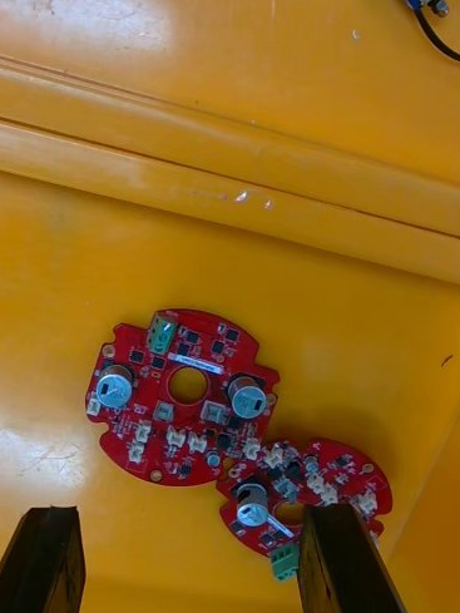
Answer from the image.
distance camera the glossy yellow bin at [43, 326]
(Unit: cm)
Estimated at 23.6 cm.
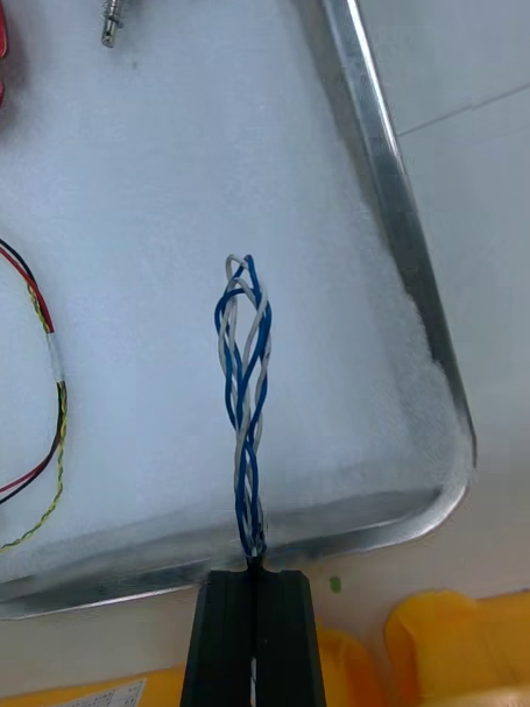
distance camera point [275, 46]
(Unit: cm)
Estimated at 19.3 cm.
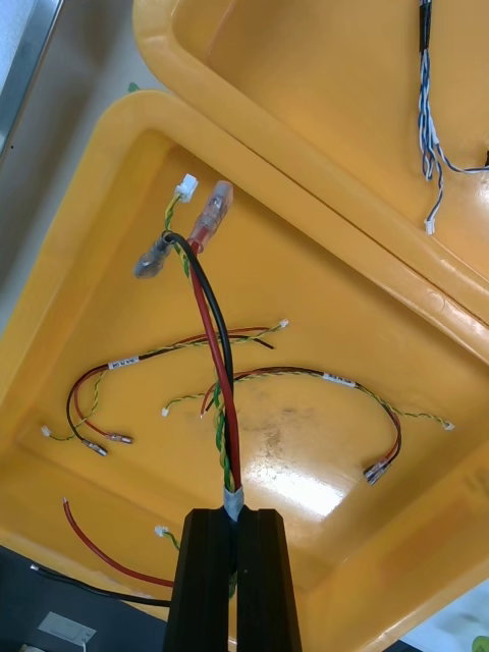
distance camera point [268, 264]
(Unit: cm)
Estimated at 25.1 cm.
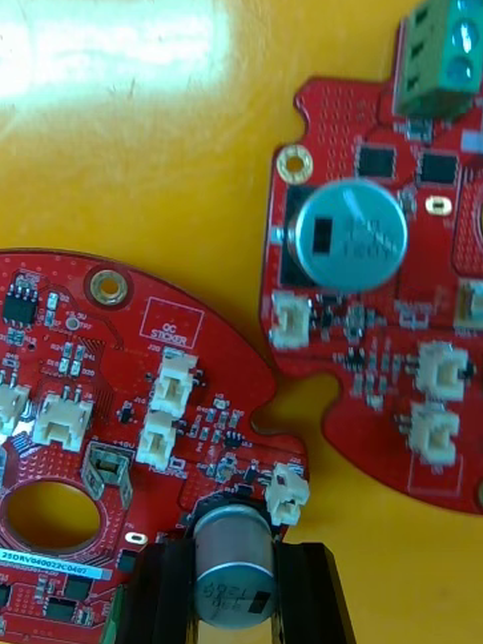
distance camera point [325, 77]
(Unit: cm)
Estimated at 8.8 cm.
